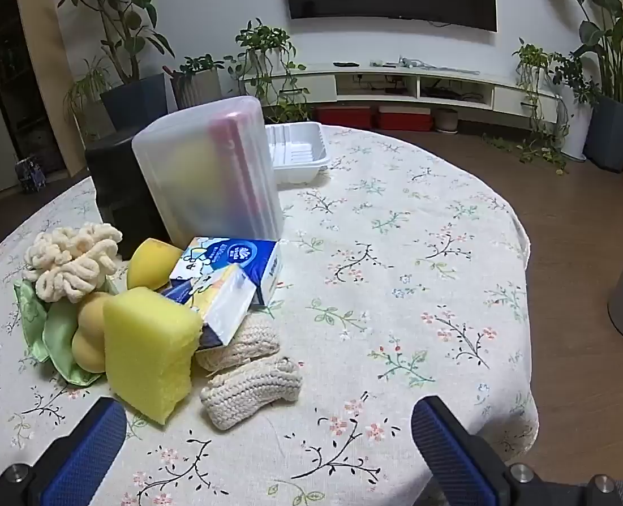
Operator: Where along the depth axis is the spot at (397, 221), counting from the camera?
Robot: approximately 330 millimeters
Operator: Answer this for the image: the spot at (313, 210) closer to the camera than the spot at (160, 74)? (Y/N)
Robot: Y
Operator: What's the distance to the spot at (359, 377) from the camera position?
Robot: approximately 193 millimeters
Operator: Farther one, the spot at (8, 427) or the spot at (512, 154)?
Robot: the spot at (512, 154)
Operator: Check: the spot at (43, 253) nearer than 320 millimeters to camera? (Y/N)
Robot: Y
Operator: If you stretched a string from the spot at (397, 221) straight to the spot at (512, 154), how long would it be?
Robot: approximately 1933 millimeters
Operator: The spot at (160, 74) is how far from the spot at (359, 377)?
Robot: approximately 2294 millimeters
